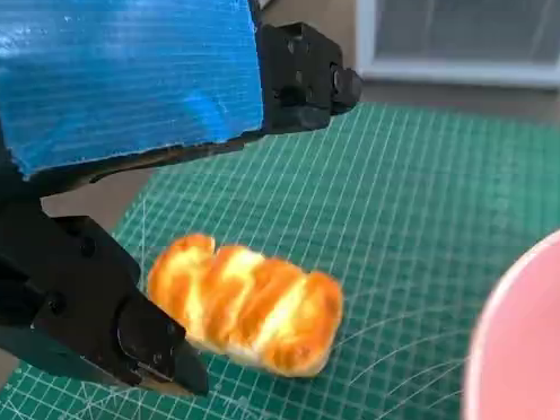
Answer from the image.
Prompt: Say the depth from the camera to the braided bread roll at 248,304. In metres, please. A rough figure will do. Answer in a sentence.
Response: The braided bread roll at 248,304 has a depth from the camera of 0.22 m.

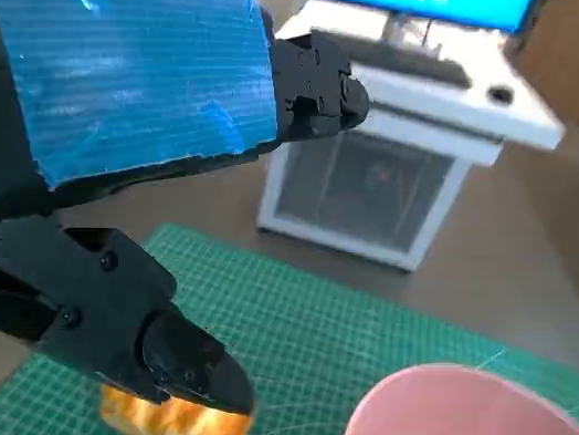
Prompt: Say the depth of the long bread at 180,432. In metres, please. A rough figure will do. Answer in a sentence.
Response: The long bread at 180,432 has a depth from the camera of 0.28 m.

